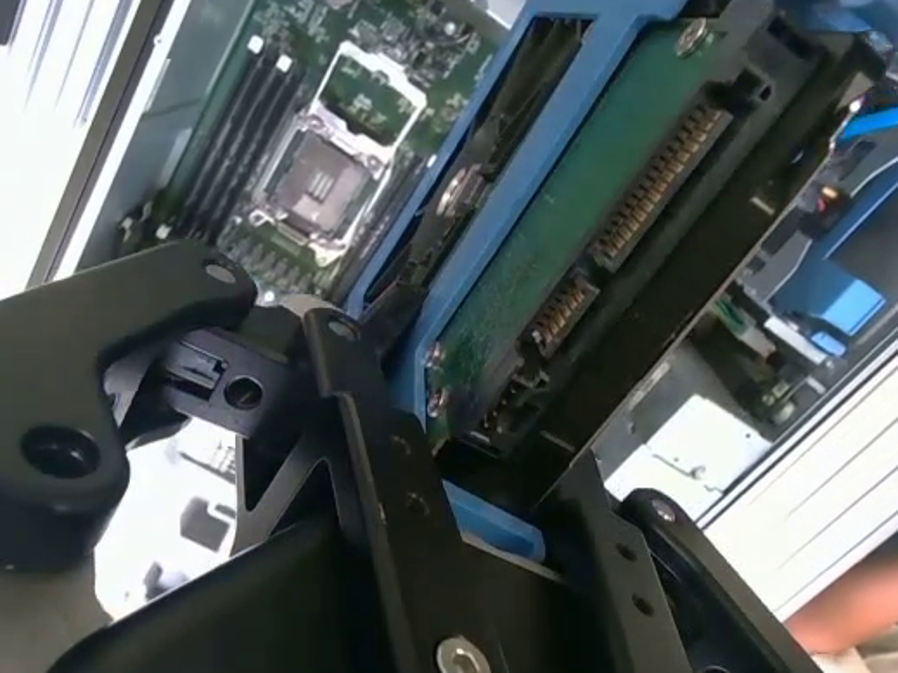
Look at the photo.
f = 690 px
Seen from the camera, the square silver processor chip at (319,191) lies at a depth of 50 centimeters.
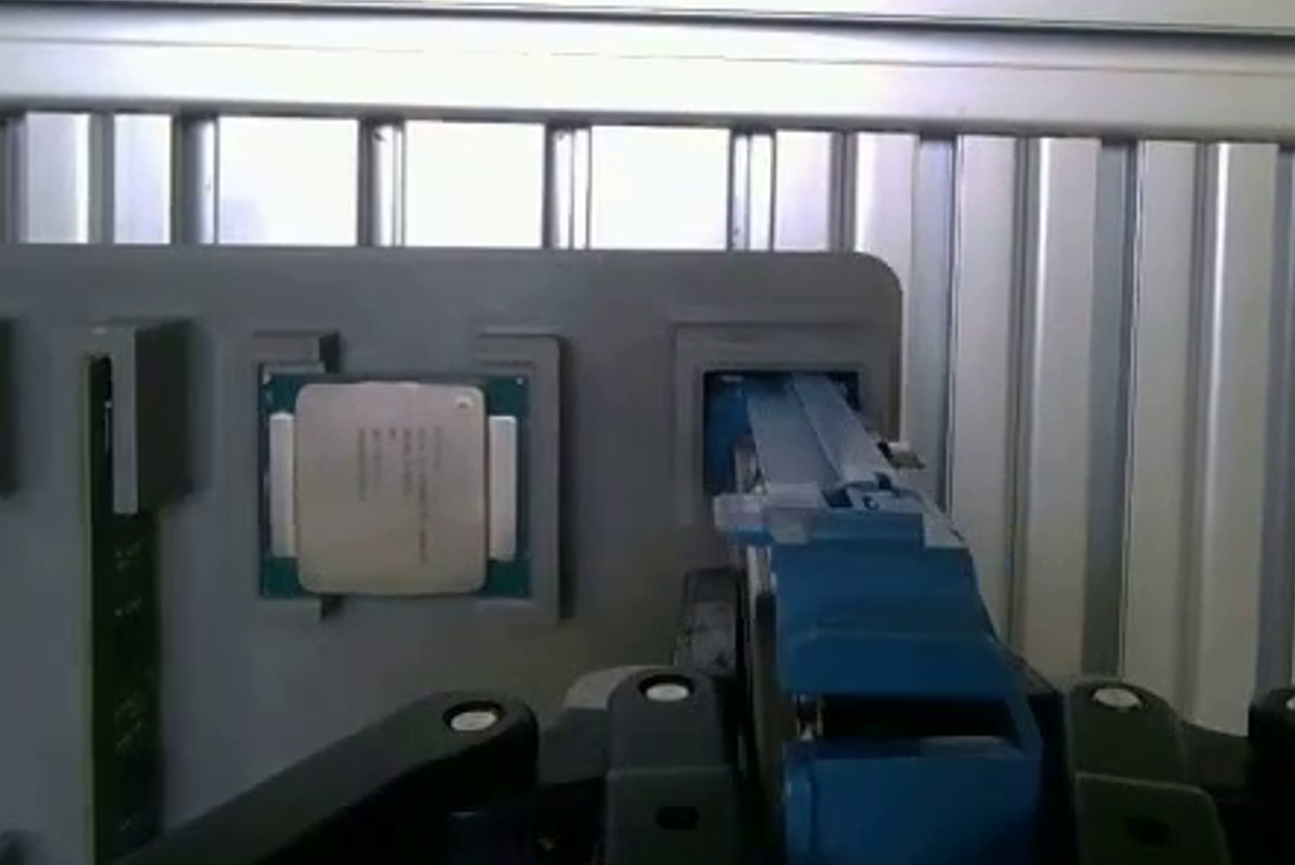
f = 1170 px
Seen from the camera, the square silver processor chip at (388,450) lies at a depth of 23 centimeters.
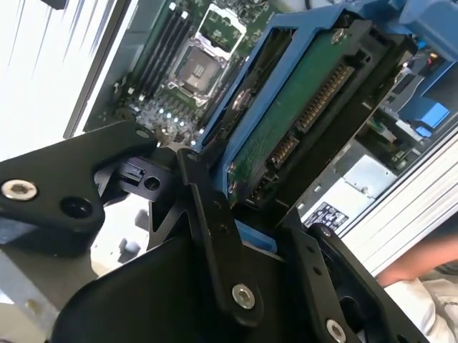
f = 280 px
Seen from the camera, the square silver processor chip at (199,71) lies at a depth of 48 centimeters.
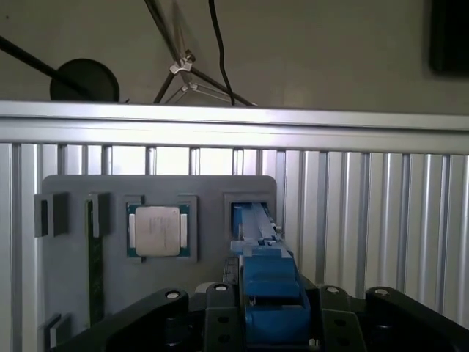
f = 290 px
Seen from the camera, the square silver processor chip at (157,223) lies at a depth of 24 centimeters.
